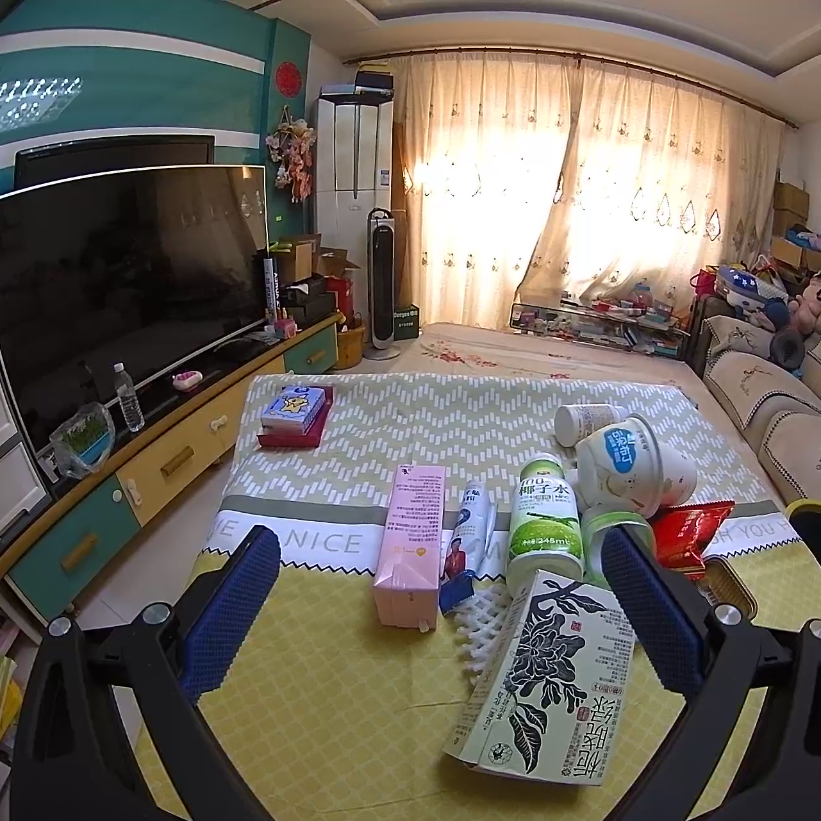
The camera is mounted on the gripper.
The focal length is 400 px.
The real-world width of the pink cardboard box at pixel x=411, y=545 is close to 3.7 cm.
